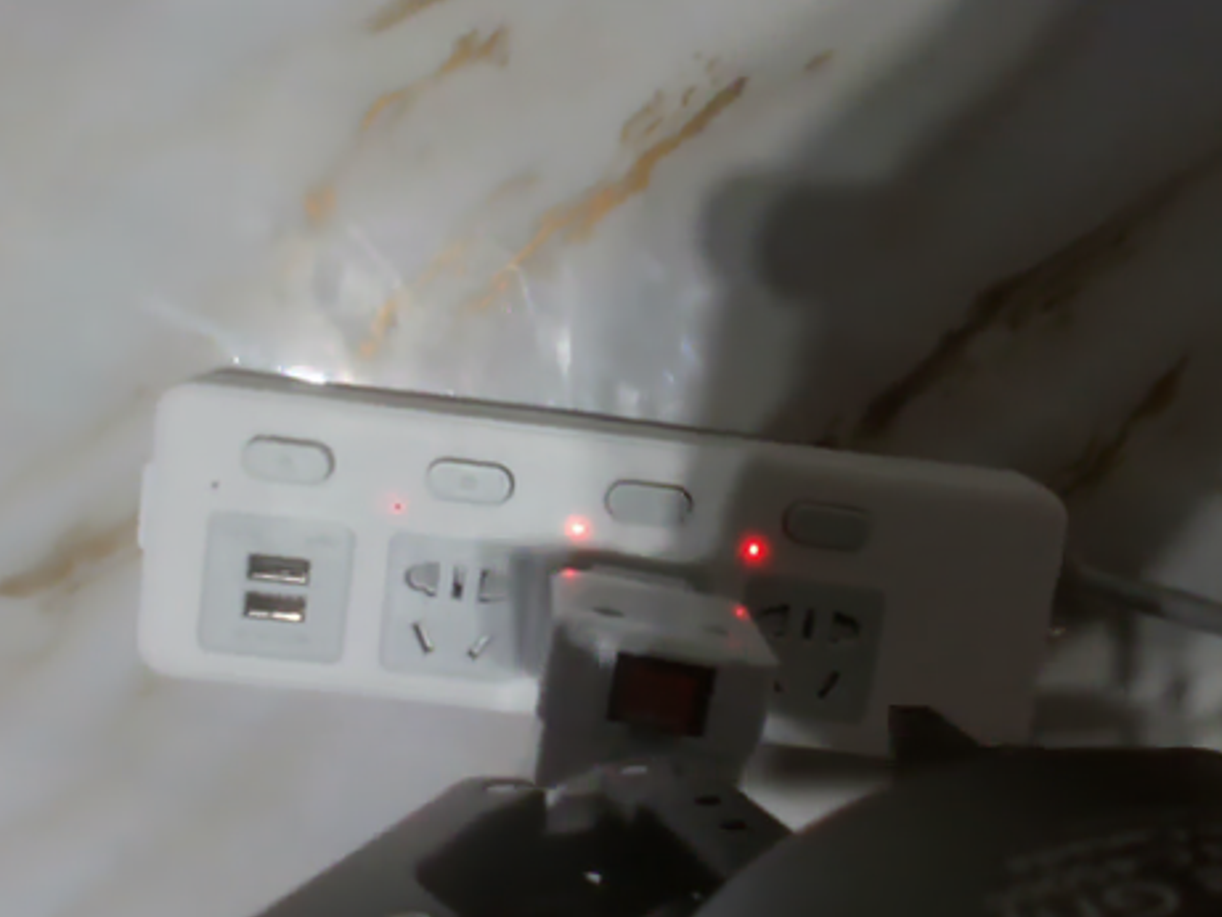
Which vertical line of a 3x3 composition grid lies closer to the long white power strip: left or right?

left

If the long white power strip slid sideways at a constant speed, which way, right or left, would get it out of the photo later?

right

